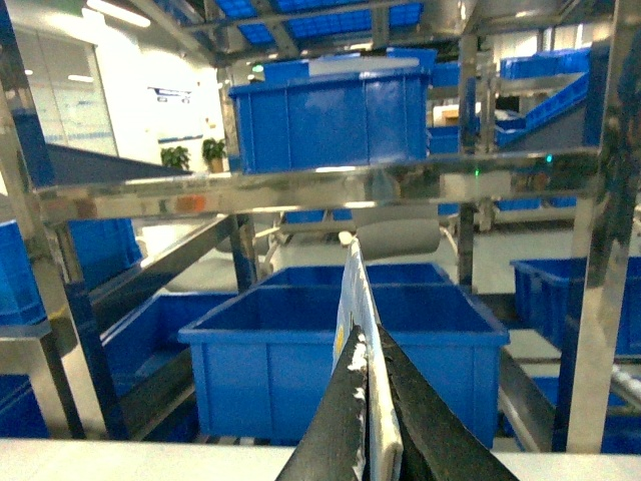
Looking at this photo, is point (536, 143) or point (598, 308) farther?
point (536, 143)

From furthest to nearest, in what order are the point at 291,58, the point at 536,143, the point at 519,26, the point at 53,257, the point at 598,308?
the point at 291,58 > the point at 519,26 > the point at 536,143 > the point at 53,257 > the point at 598,308

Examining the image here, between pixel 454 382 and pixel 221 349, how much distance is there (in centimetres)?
33.8

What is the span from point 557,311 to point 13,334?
1.01 metres

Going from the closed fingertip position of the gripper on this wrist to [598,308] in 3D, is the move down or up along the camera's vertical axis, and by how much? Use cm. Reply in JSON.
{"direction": "down", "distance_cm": 4.0}

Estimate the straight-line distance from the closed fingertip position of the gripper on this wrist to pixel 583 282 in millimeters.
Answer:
407

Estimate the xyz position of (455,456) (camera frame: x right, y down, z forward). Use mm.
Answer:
(19, 32, 61)

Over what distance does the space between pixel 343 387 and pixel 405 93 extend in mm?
680

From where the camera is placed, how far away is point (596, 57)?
1.227ft

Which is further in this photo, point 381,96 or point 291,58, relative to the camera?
point 291,58

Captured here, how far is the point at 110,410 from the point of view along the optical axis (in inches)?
23.15

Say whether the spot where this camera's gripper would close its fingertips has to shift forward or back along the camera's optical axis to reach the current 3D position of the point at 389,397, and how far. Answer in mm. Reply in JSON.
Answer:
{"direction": "back", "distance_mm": 26}

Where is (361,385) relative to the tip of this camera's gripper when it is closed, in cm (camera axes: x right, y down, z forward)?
(-0.3, 0.3, -2.5)

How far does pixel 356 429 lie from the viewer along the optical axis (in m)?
0.07

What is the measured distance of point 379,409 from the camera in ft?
0.24

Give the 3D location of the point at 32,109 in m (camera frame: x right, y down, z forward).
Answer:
(-0.355, -0.166, 0.476)

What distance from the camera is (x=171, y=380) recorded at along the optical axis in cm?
81.0

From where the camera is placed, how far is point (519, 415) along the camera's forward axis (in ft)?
2.21

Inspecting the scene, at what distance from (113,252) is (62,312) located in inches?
11.73

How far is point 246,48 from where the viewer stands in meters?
1.03

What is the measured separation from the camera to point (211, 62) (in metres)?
1.01

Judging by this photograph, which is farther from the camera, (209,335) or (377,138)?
(377,138)

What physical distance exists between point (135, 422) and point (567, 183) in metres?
0.73

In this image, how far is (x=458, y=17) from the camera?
90.0 cm

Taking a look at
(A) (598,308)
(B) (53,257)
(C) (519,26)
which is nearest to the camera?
(A) (598,308)

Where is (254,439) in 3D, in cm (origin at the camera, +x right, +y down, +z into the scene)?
(-11.8, 30.0, 62.9)

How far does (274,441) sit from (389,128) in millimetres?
547
